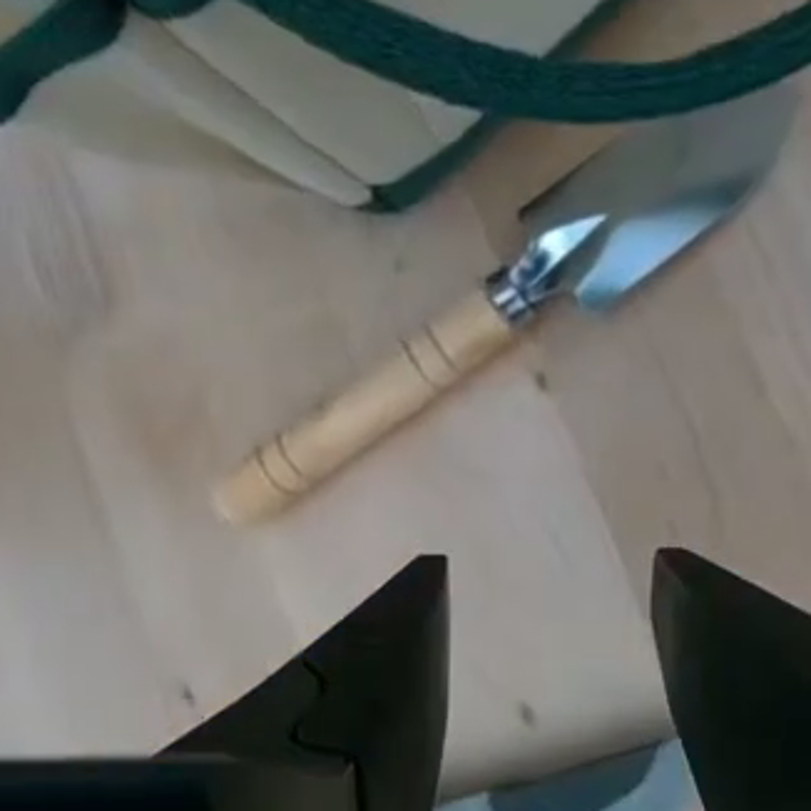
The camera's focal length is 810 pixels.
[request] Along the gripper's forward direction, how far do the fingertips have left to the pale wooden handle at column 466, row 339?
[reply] roughly 0.105 metres
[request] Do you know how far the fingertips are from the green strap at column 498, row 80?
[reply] roughly 0.067 metres
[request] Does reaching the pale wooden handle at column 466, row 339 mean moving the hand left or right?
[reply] left
